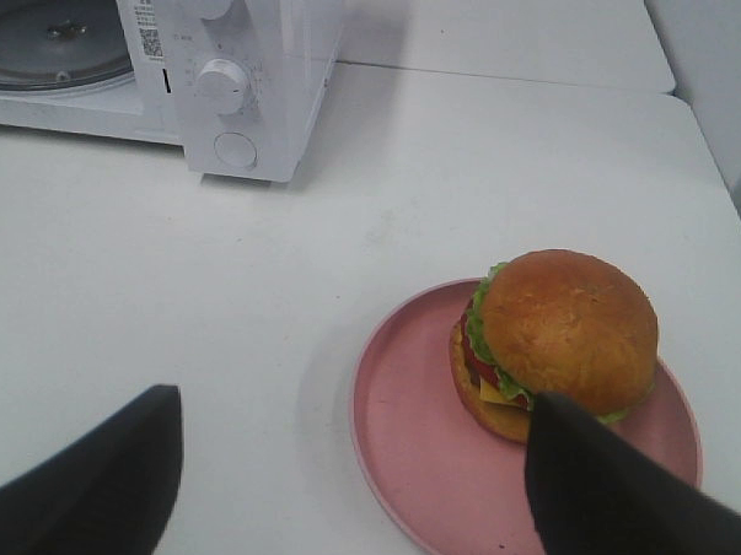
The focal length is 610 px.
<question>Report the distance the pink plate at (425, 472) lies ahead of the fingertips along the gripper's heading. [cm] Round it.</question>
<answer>19</answer>
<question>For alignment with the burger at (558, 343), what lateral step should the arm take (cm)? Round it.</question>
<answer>right by 10</answer>
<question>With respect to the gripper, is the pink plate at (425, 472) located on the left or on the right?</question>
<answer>right</answer>
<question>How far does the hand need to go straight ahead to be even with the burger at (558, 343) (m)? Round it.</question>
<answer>0.17</answer>
